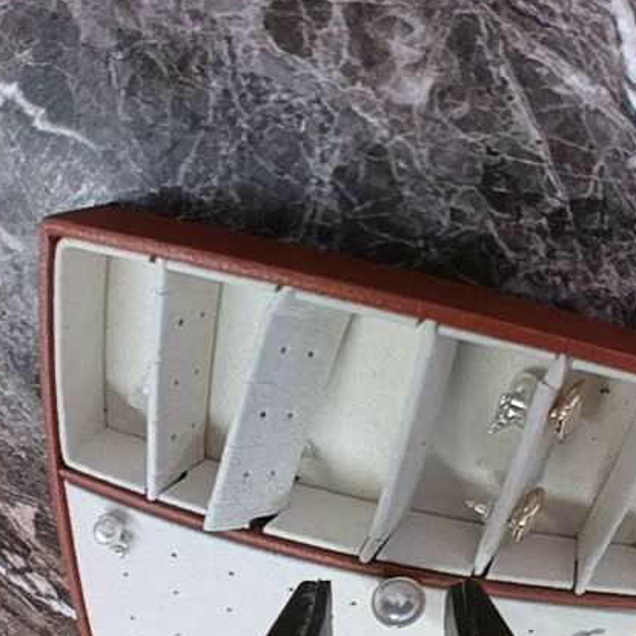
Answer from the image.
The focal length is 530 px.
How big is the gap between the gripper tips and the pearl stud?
approx 0.3 inches
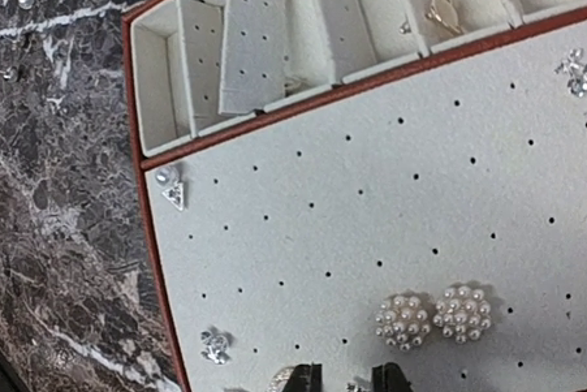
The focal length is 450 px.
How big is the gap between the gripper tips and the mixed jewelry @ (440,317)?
approx 1.1 inches
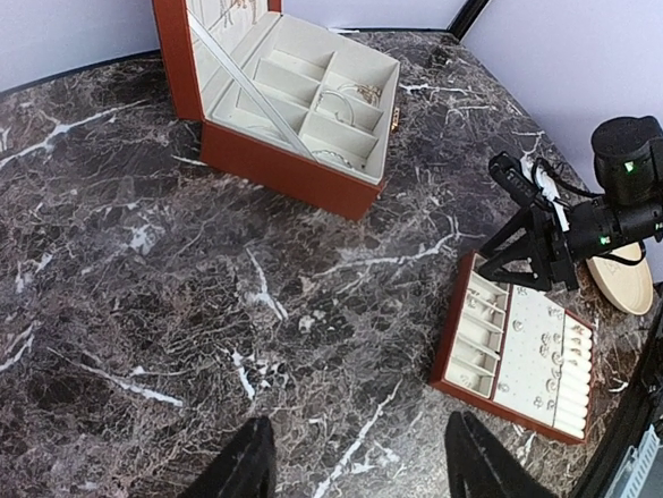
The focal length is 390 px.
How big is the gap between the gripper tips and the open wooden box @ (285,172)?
approx 11.3 inches
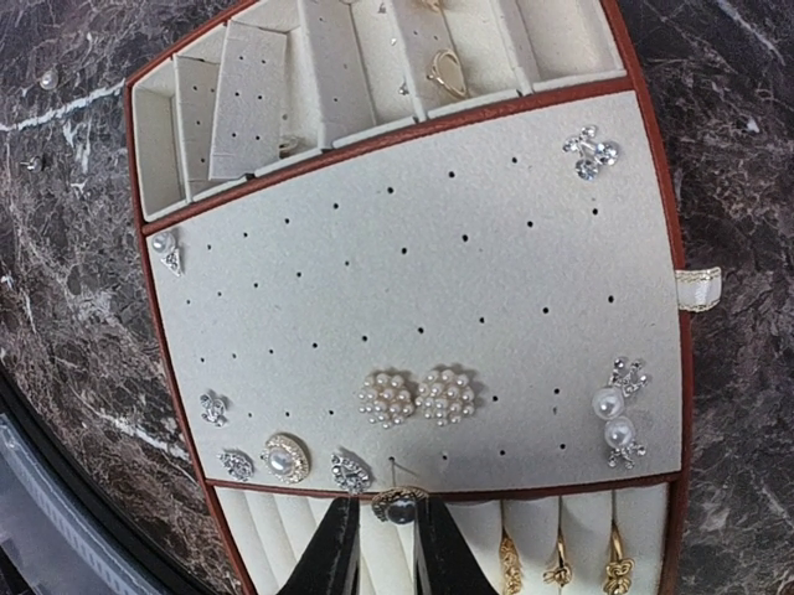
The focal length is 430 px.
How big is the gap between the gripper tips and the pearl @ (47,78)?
approx 11.1 inches
